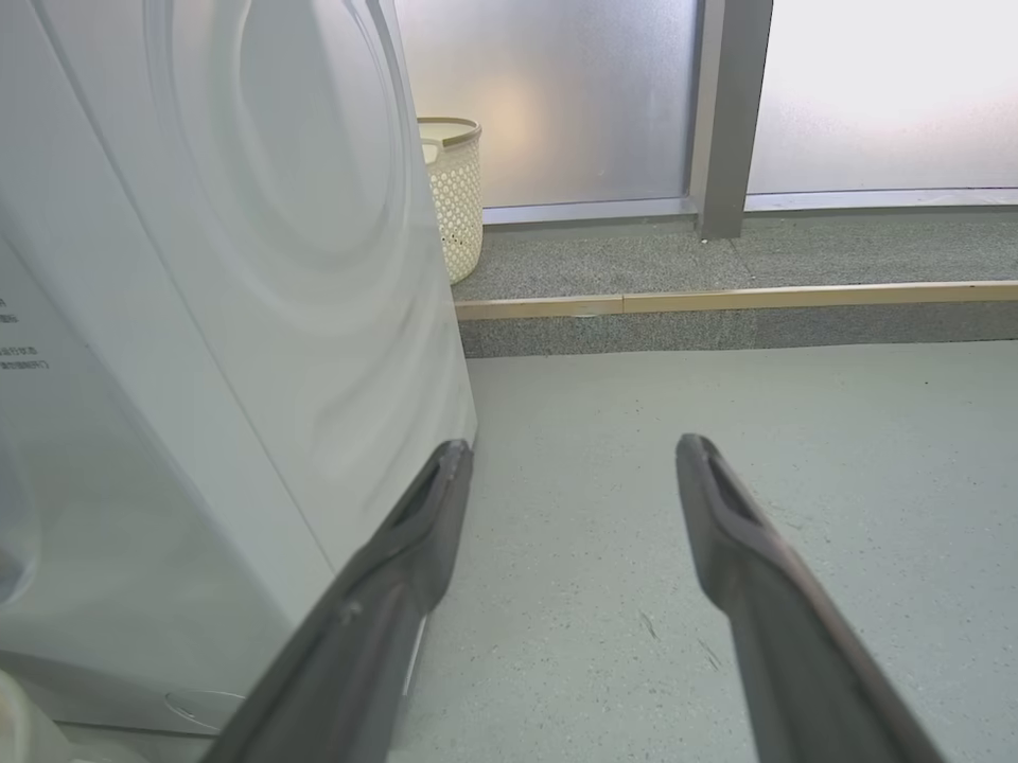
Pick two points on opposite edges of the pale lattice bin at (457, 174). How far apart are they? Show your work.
Actual size ≈ 27.1 cm
Edge pixels: (448, 118), (472, 269)
Size in the image = √((472 − 448)² + (269 − 118)²) = 153 px
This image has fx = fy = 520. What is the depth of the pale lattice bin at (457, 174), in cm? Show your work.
Depth = focal length × actual size ÷ size in the image = 520 × 27.1 ÷ 153 = 92.1 cm
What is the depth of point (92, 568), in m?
0.289
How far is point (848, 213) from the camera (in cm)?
113.8
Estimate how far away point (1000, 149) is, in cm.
108.1
